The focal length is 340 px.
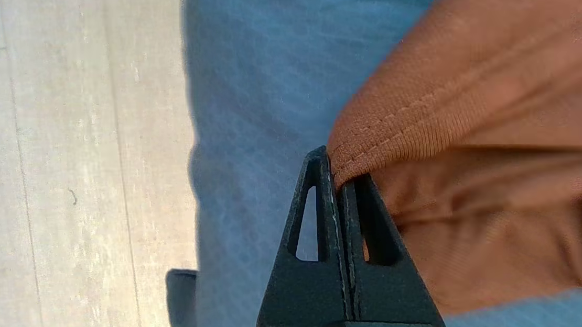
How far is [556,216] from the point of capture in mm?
156

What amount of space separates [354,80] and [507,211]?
9.6cm

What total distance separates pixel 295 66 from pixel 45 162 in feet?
3.022

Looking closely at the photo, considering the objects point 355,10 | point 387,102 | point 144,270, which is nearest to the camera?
point 387,102

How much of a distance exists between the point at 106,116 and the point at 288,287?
0.930m

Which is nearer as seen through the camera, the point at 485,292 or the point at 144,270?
the point at 485,292

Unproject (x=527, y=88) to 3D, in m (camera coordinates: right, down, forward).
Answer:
(0.103, -0.033, 0.143)

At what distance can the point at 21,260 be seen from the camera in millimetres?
836

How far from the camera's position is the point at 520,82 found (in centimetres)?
14.1

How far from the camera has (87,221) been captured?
2.792 feet

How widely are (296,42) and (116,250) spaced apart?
2.761 ft

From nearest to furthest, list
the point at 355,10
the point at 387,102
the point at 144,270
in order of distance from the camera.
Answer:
the point at 387,102 → the point at 355,10 → the point at 144,270

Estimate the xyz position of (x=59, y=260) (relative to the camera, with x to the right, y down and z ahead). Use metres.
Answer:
(-0.567, 0.240, 0.841)

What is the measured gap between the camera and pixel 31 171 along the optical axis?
85.7cm

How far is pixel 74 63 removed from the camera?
2.847 feet

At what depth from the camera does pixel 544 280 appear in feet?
0.522

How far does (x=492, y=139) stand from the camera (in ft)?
0.483

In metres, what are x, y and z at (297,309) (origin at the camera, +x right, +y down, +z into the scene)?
(0.001, 0.031, 0.071)

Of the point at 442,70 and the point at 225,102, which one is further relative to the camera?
the point at 225,102

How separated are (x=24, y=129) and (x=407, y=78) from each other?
1017 millimetres

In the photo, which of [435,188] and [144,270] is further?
[144,270]

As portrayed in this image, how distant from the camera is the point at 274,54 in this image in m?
0.181

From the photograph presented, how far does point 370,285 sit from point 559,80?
0.468ft
